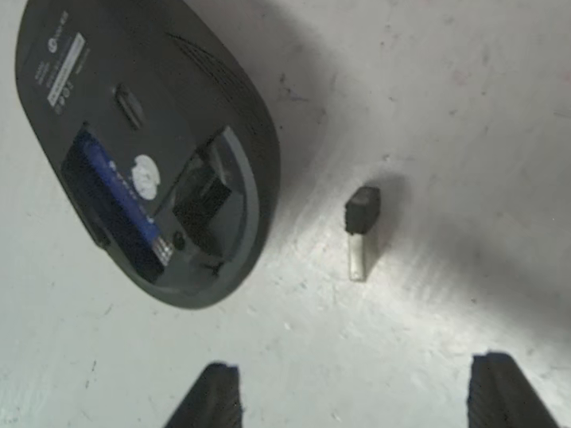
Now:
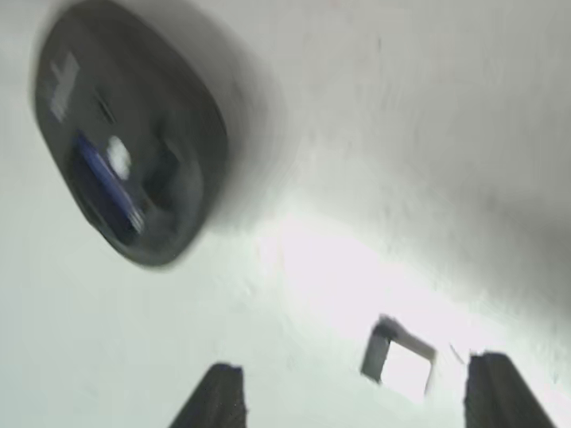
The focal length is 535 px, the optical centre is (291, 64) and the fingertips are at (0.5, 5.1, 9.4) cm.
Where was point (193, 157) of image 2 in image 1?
[248, 189]
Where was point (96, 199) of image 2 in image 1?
[105, 215]
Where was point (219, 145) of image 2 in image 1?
[273, 168]
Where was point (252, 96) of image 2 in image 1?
[308, 100]
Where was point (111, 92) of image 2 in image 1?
[134, 89]
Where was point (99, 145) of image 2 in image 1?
[115, 153]
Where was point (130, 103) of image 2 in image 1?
[160, 106]
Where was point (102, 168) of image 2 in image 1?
[115, 178]
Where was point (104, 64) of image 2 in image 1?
[122, 49]
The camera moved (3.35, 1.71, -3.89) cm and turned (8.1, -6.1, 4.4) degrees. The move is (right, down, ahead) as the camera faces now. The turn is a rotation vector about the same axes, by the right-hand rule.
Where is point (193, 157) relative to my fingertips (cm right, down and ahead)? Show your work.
In image 1: (248, 189)
Lens distortion: small
Without the rotation = (248, 189) rotated by (-8.1, 6.1, -4.4) degrees = (318, 273)
Parallax in x = 318 - 193 = 125 px
Pixels from centre = 318 - 291 = 27 px
Depth = (focal length · move right - pixels from centre · move ahead) / parallax = (535 · 3.35 - 27 · (-3.89)) / 125 = (1792.25 - (-105.03)) / 125 = 1897.28 / 125 = 15.2 cm
Right of the camera = (x - centre x) · depth / focal length = (193 - 291) · 15.2 / 535 = -2.8 cm
Down from the camera = (y - centre y) · depth / focal length = (157 - 64) · 15.2 / 535 = 2.6 cm
Offset = (right, down, depth) - fingertips = (-2.8, 2.6, 15.2) - (0.5, 5.1, 9.4) = (-3.3, -2.5, 5.8) cm
If I closed now, would that point be between the fingertips? no
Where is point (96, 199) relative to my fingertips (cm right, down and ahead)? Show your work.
In image 1: (105, 215)
Lens distortion: small
Without the rotation = (105, 215) rotated by (-8.1, 6.1, -4.4) degrees = (174, 307)
Parallax in y = 307 - 199 = 108 px
Pixels from centre = 307 - 64 = 243 px
Depth = (focal length · move down - pixels from centre · move ahead) / parallax = (535 · 1.71 - 243 · (-3.89)) / 108 = (914.85 - (-945.27)) / 108 = 1860.12 / 108 = 17.2 cm
Right of the camera ≈ -6.3 cm
Down from the camera ≈ 4.0 cm
Offset = (right, down, depth) - fingertips = (-6.3, 4.0, 17.2) - (0.5, 5.1, 9.4) = (-6.8, -1.1, 7.8) cm
If I closed now, would that point be between the fingertips? no
